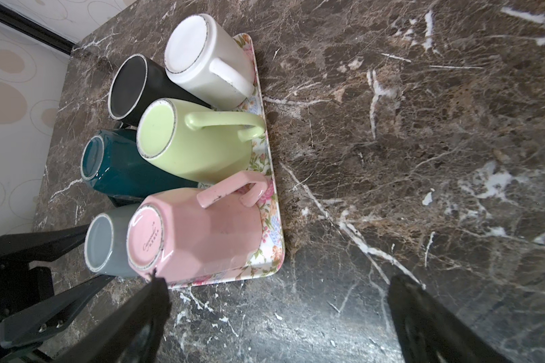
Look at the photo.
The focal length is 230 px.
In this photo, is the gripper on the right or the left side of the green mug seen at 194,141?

Right.

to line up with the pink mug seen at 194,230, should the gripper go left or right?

Left.

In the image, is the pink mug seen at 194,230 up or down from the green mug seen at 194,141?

Down.

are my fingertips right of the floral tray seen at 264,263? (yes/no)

Yes.

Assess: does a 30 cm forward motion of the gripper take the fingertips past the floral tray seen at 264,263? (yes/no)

Yes.

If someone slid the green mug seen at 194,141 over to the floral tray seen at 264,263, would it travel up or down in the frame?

Down.

